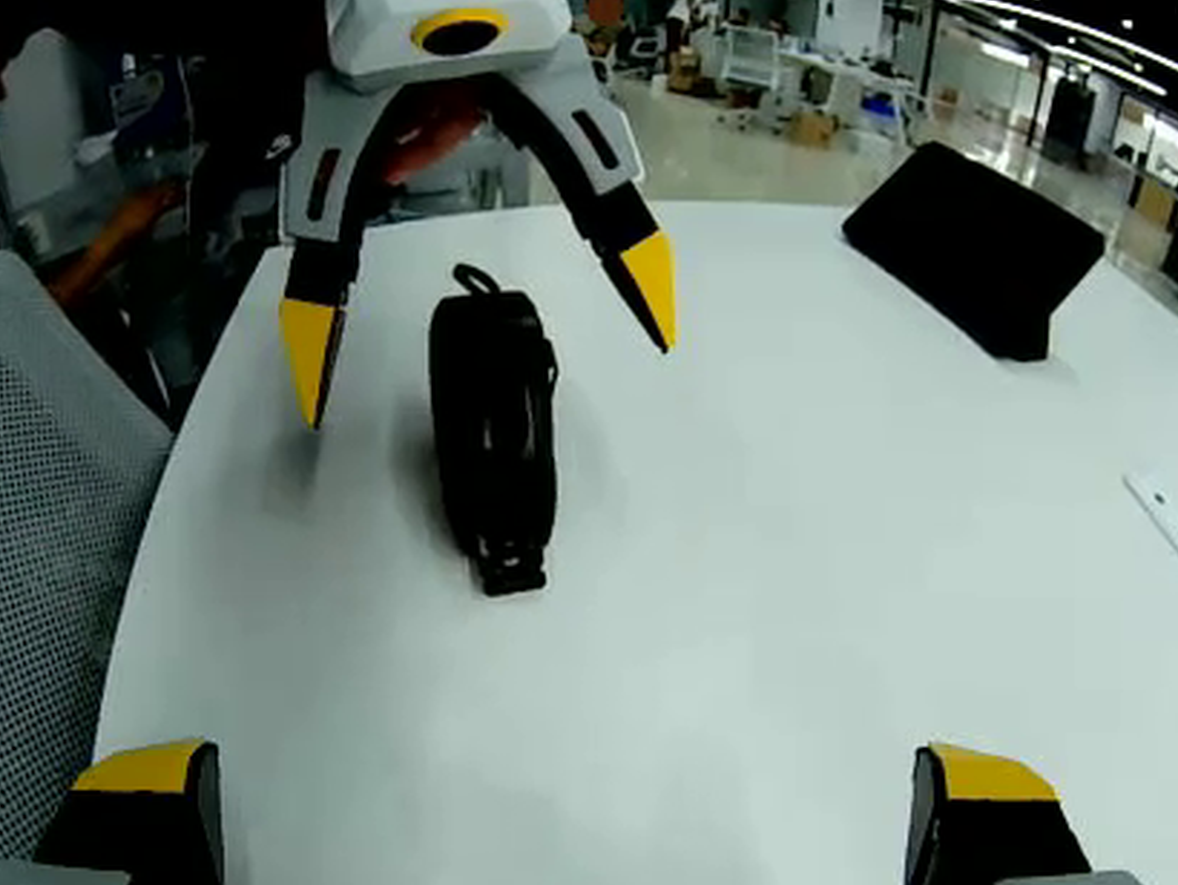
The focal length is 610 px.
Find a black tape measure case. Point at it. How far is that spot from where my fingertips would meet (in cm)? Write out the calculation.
Where the fingertips would meet: pixel (587, 727), depth ≈ 12.5 cm
Black tape measure case: pixel (492, 354), depth ≈ 22.4 cm
Ahead = object depth − fingertip depth = 22.4 − 12.5 = 9.9 cm
Right of the fingertips ≈ -3.3 cm
Down from the fingertips ≈ -9.7 cm
Distance = √(ahead² + right² + down²) = √(9.9² + (-3.3)² + (-9.7)²) = 14.2 cm
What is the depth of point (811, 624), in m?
0.22
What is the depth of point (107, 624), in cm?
23.2
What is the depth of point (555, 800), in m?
0.17
